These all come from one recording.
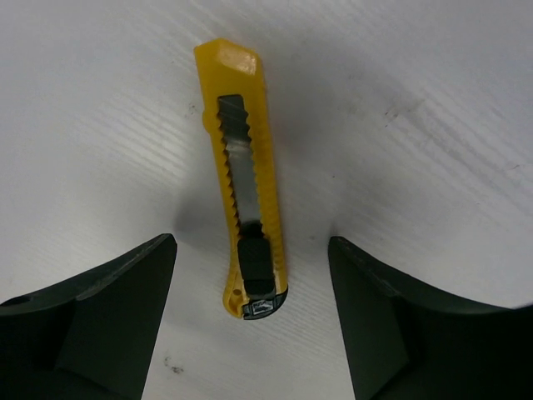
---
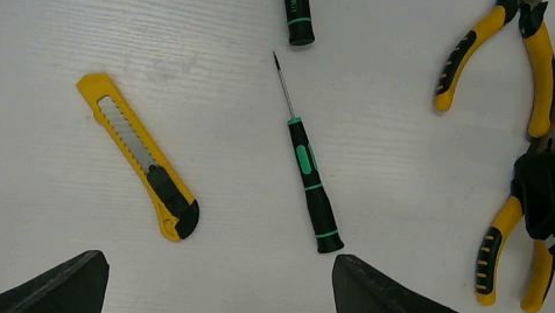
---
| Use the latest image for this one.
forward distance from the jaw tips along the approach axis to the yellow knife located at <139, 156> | 6in |
